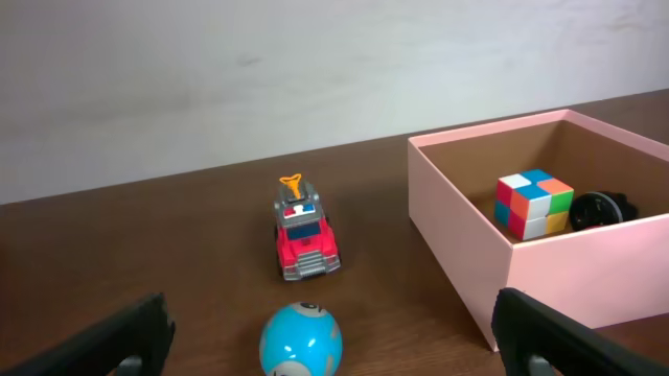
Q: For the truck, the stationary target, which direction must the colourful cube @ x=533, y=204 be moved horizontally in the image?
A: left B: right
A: A
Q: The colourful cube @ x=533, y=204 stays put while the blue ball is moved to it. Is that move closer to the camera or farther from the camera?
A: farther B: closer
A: A
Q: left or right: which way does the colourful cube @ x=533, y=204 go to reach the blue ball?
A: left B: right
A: A
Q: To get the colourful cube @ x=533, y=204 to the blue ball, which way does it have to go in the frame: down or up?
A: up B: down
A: B
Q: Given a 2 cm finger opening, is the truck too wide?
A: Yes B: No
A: A
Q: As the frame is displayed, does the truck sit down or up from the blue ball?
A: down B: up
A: B
